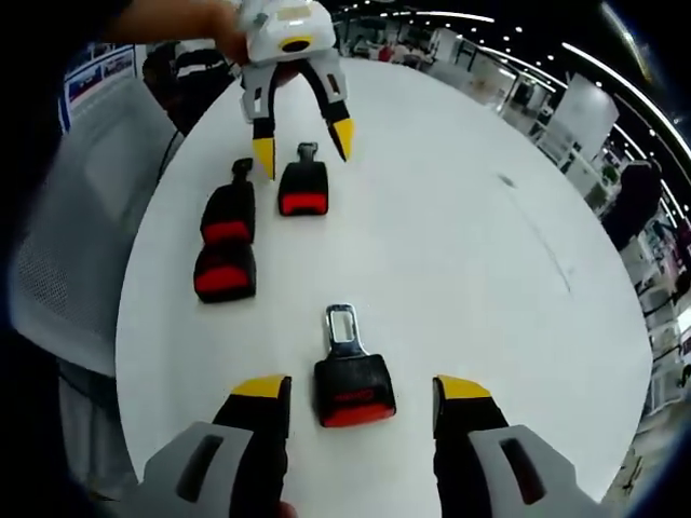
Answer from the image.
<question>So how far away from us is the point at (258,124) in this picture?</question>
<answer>Approximately 186 millimetres</answer>
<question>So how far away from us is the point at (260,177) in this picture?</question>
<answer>Approximately 265 millimetres</answer>
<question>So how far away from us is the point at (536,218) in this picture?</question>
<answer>Approximately 325 millimetres</answer>
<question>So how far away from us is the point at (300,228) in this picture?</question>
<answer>Approximately 229 millimetres</answer>
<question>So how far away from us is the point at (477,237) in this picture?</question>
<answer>Approximately 261 millimetres</answer>
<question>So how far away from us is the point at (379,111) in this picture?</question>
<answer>Approximately 446 millimetres</answer>
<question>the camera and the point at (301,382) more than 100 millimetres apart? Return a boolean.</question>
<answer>True</answer>
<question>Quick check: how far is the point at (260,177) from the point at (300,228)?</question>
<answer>Approximately 108 millimetres</answer>
